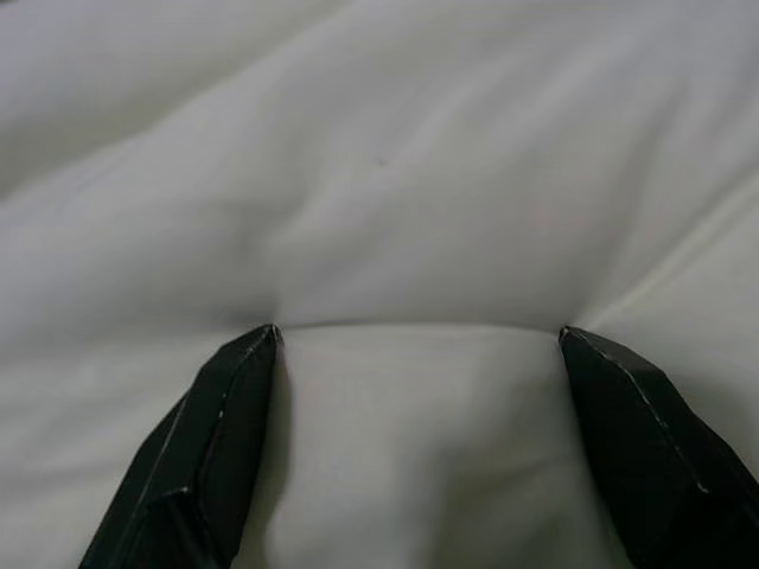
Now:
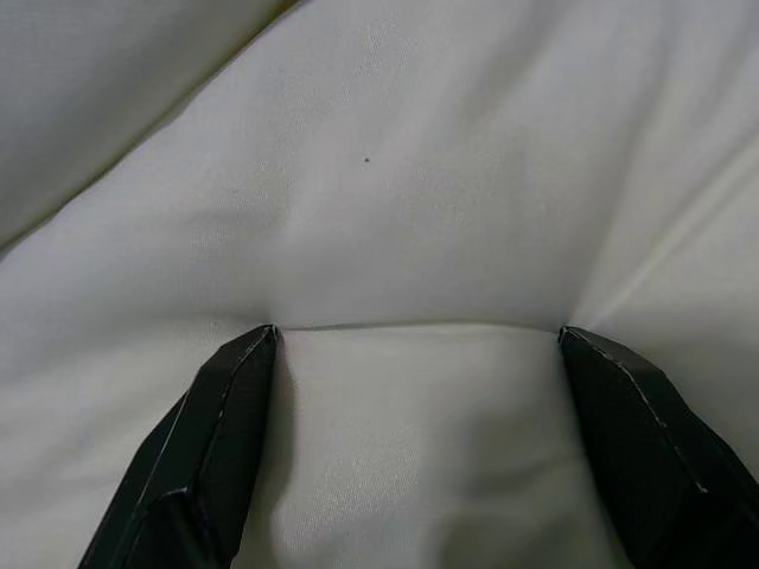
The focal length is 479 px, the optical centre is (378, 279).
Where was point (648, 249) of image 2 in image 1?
[646, 265]
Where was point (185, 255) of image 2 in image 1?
[192, 246]
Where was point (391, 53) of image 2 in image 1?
[409, 60]
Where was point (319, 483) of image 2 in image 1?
[318, 481]
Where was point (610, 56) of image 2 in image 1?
[618, 77]
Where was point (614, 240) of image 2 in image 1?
[615, 254]
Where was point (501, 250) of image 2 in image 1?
[506, 258]
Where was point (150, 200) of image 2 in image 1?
[159, 190]
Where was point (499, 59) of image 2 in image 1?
[513, 73]
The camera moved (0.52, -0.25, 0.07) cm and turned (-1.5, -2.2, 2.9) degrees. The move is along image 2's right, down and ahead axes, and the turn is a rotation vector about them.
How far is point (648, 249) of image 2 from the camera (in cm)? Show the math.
Match in image 1: (646, 265)
Lens distortion: small
With the camera's turn undone = (646, 265) rotated by (1.5, 2.2, -2.9) degrees = (670, 238)
Parallax in x = 670 - 648 = 22 px
Pixels from centre = 670 - 378 = 292 px
Depth = (focal length * move right - pixels from centre * move ahead) / parallax = (479 * 0.52 - 292 * 0.07) / 22 = (249.08 - 20.44) / 22 = 228.64 / 22 = 10.4 cm
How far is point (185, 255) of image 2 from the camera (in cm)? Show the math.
Match in image 1: (192, 246)
Lens distortion: small
With the camera's turn undone = (192, 246) rotated by (1.5, 2.2, -2.9) degrees = (211, 243)
Parallax in x = 211 - 185 = 26 px
Pixels from centre = 211 - 378 = -167 px
Depth = (focal length * move right - pixels from centre * move ahead) / parallax = (479 * 0.52 - (-167) * 0.07) / 26 = (249.08 - (-11.69)) / 26 = 260.77 / 26 = 10.0 cm
